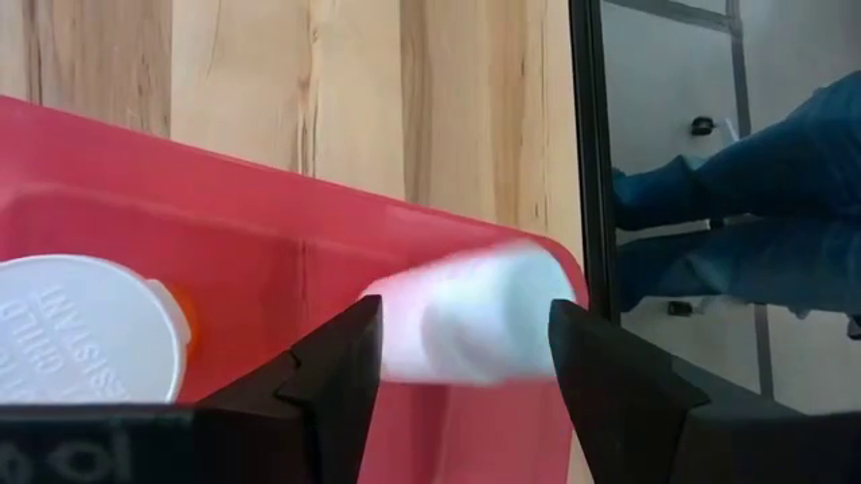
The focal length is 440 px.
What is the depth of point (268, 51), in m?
0.171
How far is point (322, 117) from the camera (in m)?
0.177
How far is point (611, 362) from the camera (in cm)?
7.7
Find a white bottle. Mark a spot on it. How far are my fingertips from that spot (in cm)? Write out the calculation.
Where the fingertips would meet: at (473, 322), depth ≈ 11.0 cm
White bottle: at (470, 320), depth ≈ 11.6 cm
Ahead = object depth - fingertip depth = 11.6 - 11.0 = 0.6 cm
Right of the fingertips ≈ 0.0 cm
Down from the fingertips ≈ 0.1 cm
Total distance = √(ahead² + right² + down²) = √(0.6² + 0.0² + 0.1²) = 0.6 cm
